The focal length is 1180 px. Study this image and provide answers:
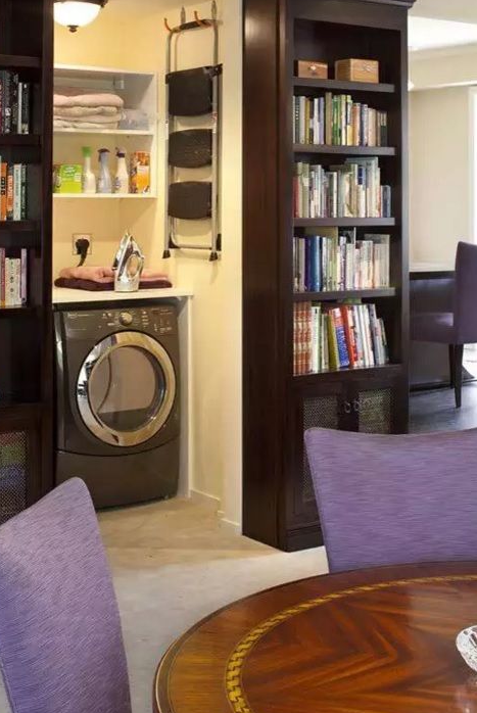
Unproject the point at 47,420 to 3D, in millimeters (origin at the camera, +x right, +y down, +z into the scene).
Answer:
(-695, 232, 4298)

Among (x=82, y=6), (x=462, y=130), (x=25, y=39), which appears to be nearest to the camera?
(x=25, y=39)

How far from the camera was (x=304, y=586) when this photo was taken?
2.12 meters

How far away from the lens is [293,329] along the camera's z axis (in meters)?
4.91

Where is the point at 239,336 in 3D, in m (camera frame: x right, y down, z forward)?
(0.00, -0.08, 5.05)

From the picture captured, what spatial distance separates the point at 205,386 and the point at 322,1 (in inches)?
71.7

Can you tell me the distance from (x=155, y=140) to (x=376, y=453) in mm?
3547

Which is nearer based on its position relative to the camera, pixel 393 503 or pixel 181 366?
pixel 393 503

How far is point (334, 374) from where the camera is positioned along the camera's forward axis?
503cm

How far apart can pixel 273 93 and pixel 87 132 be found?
1.18 metres

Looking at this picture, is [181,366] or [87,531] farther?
[181,366]

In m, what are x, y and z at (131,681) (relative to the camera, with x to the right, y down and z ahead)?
(-0.32, 0.97, 3.53)

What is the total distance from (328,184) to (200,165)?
634 mm

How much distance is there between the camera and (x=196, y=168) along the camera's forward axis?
5.40m

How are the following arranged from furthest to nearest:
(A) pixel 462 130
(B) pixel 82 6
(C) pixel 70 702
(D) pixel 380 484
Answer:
(A) pixel 462 130, (B) pixel 82 6, (D) pixel 380 484, (C) pixel 70 702

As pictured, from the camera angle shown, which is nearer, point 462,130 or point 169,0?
point 169,0

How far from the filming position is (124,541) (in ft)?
16.5

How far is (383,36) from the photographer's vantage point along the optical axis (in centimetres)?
524

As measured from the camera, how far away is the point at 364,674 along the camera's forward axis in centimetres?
174

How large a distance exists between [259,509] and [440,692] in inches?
132

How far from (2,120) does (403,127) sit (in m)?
1.88

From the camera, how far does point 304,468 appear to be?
4.96 m

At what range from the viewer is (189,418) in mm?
5724
